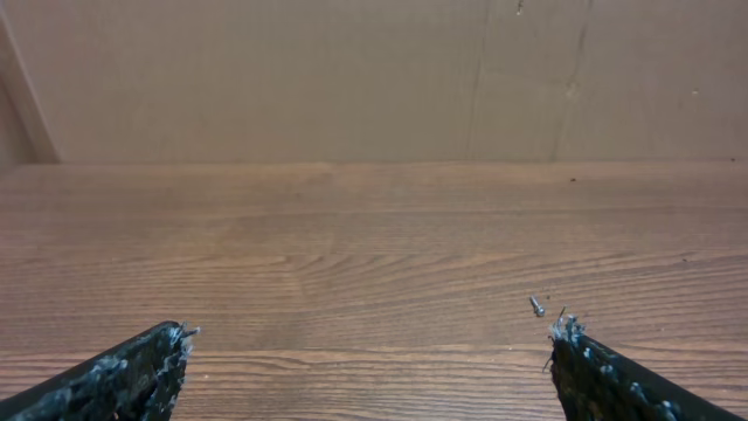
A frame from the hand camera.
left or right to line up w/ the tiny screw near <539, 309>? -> Right.
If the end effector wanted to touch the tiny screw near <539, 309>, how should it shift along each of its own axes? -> Right by 14.6 cm, down by 15.4 cm, forward by 19.3 cm.
